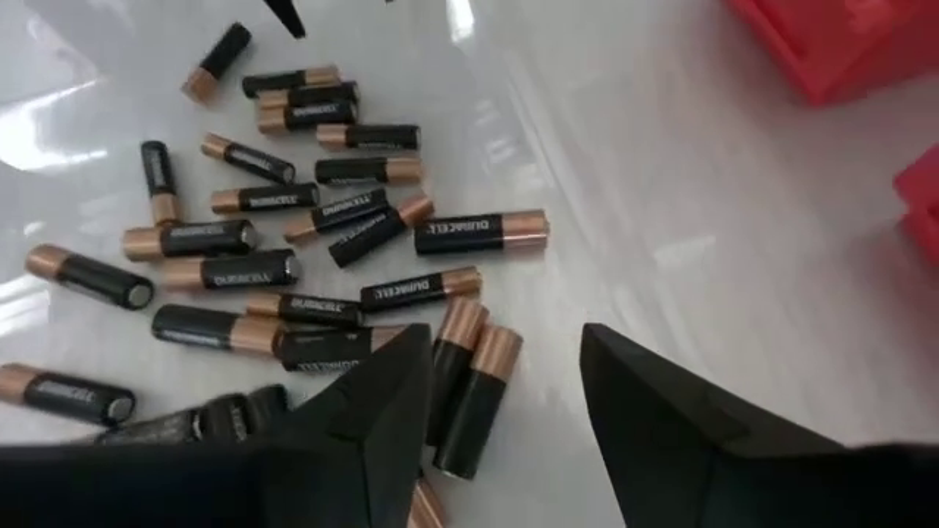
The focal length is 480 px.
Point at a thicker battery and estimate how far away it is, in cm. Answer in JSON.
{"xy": [213, 239], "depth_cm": 18.1}
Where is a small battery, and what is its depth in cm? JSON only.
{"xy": [245, 159], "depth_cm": 19.7}
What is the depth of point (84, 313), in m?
0.188
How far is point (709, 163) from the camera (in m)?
0.184
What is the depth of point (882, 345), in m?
0.154
